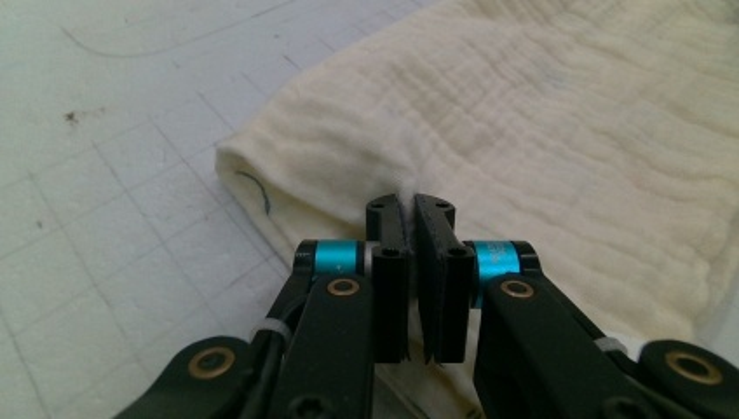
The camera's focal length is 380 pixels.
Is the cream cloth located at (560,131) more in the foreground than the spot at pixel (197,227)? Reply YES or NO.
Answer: NO
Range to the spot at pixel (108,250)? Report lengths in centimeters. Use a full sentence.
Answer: The estimated depth of the spot at pixel (108,250) from the camera is 10.9 cm.
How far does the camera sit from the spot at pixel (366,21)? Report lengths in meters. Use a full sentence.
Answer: The spot at pixel (366,21) appears at a camera distance of 0.181 m.
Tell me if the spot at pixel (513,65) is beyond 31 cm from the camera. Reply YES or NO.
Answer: NO
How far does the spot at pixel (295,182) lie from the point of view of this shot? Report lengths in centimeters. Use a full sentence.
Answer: The estimated depth of the spot at pixel (295,182) from the camera is 10.5 cm.
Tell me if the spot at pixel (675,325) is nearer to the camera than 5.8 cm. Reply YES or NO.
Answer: NO
